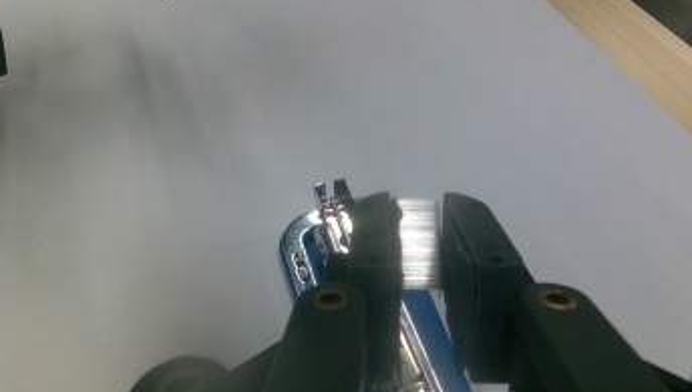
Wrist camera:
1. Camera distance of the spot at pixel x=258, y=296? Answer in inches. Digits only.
8.1
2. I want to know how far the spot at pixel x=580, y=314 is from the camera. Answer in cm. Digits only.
6.2
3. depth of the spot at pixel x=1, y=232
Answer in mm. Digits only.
231
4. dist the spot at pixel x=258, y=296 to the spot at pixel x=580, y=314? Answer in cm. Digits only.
16.5
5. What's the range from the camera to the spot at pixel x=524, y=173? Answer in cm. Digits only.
24.1
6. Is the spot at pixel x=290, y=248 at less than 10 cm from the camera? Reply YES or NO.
NO
